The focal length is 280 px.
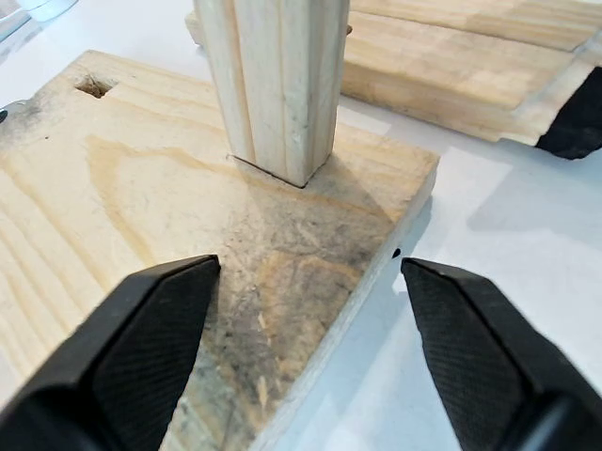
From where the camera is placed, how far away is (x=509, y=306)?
0.061 metres

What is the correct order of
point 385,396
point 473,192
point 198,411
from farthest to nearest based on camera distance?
point 473,192 → point 385,396 → point 198,411

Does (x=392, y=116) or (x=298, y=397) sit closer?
(x=298, y=397)

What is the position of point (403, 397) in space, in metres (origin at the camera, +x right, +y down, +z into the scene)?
(0.035, 0.055, 0.103)

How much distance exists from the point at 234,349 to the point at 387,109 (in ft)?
0.520

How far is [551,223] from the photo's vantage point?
125 mm

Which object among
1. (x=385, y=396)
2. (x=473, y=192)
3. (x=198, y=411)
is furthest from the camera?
(x=473, y=192)

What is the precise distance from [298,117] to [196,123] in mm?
75

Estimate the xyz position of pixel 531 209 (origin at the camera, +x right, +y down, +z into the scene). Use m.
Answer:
(0.102, -0.016, 0.129)

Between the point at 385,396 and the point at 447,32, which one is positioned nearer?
the point at 385,396

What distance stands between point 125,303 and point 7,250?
108mm

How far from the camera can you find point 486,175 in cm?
14.1

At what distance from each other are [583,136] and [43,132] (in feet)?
0.879

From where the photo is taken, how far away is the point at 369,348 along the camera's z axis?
0.114 metres

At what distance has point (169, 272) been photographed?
0.239 feet

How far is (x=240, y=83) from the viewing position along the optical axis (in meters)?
0.094

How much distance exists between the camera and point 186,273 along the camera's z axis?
0.078 m

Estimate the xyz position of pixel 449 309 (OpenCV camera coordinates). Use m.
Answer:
(0.035, 0.016, 0.070)

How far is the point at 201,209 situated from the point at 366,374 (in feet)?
0.300

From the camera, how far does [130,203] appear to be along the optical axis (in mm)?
122

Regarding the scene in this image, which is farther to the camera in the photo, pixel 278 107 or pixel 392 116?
pixel 392 116

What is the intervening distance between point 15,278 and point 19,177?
6.0 cm

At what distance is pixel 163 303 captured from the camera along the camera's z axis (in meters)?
0.067
